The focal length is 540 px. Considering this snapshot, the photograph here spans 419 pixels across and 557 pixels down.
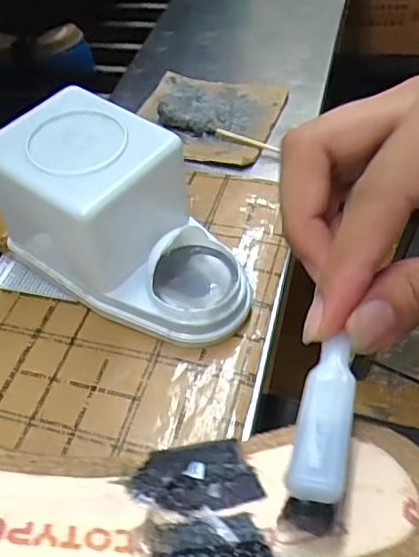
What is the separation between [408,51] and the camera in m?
1.427

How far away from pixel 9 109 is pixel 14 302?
0.414 metres

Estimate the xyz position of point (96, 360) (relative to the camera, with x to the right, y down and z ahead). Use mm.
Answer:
(-79, 57, 376)

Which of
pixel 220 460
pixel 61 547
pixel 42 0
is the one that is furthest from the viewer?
pixel 42 0

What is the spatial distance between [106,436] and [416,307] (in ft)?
0.785

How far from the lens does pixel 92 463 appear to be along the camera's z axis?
140mm

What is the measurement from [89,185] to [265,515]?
0.810 feet

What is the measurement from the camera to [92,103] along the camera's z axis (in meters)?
0.383

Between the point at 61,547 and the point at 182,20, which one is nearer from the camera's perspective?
the point at 61,547

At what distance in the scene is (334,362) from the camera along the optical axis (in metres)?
0.146

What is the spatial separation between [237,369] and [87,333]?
0.372ft

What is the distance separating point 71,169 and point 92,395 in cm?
14.8

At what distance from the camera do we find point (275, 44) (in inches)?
26.20

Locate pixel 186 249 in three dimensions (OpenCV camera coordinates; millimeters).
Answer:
(-17, -22, 401)

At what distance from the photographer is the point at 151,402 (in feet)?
1.154

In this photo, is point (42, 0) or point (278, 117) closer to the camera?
point (278, 117)

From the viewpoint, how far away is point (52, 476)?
0.431 ft

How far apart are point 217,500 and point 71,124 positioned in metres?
0.301

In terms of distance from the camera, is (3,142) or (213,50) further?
(213,50)

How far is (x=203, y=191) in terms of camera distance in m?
0.485

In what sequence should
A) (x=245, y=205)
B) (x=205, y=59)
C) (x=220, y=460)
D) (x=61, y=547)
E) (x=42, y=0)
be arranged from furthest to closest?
(x=42, y=0) → (x=205, y=59) → (x=245, y=205) → (x=220, y=460) → (x=61, y=547)

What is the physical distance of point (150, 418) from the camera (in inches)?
13.51

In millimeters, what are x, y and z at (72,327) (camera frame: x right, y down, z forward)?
(-101, 36, 395)
